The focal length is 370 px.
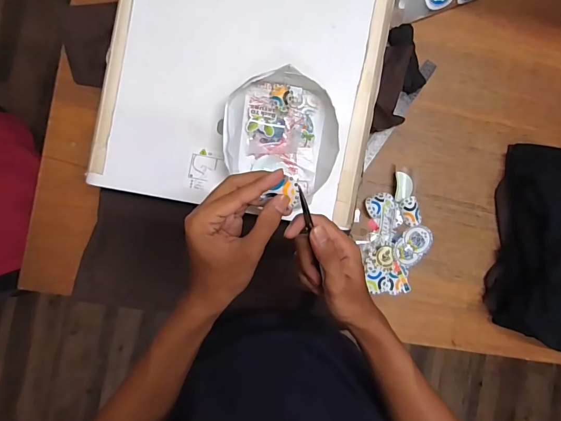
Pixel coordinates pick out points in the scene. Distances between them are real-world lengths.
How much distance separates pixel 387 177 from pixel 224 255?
1.585 ft

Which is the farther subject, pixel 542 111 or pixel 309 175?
pixel 542 111

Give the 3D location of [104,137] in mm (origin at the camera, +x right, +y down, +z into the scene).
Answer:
(-258, -107, 567)

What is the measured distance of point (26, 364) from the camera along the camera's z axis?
1500 mm

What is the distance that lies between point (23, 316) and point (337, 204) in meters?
1.47

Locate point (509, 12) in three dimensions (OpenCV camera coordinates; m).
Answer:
(0.469, -0.404, 0.730)

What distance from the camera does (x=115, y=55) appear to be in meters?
0.57

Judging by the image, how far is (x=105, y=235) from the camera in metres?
0.68

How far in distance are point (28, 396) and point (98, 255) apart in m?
1.19

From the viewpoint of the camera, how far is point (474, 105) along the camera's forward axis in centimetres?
73.5

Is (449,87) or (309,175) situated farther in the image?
(449,87)

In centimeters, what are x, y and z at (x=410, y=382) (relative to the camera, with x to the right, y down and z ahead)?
(14.4, 18.9, 40.0)

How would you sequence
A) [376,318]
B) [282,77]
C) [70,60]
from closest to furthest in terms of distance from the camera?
1. [376,318]
2. [282,77]
3. [70,60]

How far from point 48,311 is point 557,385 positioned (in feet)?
6.95

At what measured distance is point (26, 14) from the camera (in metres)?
1.52

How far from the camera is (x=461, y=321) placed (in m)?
0.73

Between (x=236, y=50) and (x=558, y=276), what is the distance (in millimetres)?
650

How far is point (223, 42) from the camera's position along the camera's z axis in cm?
56.7

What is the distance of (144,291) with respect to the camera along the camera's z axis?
2.249ft

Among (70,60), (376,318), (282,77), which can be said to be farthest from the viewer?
(70,60)

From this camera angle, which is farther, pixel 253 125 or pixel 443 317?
pixel 443 317

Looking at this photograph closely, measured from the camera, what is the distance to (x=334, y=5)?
0.56m

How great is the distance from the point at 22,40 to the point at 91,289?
52.78 inches
